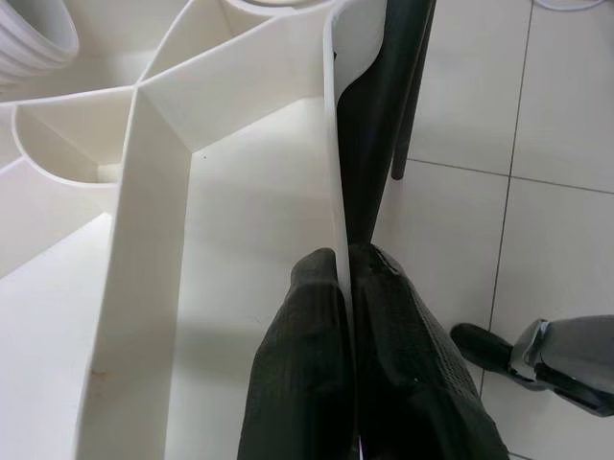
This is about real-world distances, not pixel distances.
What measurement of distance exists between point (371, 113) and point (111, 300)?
96 millimetres

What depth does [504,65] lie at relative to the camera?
0.884 metres

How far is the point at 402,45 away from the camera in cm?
13.4

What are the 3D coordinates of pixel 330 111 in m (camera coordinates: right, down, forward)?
(0.005, -0.033, 0.107)

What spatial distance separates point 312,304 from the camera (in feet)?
0.225

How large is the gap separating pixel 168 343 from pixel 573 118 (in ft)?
3.237

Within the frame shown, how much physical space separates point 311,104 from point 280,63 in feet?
0.063

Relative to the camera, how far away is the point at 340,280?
0.080 meters

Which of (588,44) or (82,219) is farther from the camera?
(588,44)

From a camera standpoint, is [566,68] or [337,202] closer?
[337,202]

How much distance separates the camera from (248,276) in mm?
128

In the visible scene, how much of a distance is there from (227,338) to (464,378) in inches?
3.09

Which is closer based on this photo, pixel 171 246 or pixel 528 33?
pixel 171 246

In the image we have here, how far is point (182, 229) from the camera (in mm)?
140

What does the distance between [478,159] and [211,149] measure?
2.740 ft

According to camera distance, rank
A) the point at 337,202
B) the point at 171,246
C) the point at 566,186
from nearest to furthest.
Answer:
the point at 337,202
the point at 171,246
the point at 566,186

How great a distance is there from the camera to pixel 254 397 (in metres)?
0.063

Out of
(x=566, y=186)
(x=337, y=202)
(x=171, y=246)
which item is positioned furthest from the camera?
(x=566, y=186)

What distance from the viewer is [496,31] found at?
2.962 feet

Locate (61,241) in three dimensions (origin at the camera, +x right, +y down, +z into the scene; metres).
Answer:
(-0.097, 0.004, 0.153)

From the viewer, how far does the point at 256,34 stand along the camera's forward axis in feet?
0.393

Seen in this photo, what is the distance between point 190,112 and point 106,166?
57 millimetres

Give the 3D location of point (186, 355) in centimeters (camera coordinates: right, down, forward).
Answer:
(-3.9, 3.8, 12.3)
